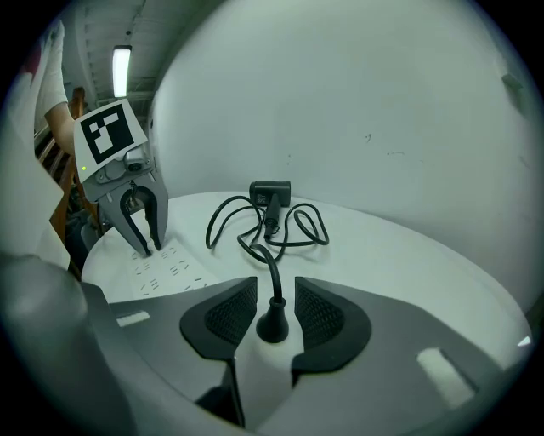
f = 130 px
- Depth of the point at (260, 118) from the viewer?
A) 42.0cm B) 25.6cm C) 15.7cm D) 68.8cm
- A
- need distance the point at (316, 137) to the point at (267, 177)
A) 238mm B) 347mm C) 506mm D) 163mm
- A
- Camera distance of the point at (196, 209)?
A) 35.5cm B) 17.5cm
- A
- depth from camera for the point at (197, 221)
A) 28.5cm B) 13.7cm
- A
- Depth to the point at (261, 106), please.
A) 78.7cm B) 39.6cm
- B
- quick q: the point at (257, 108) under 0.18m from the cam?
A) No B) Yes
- A
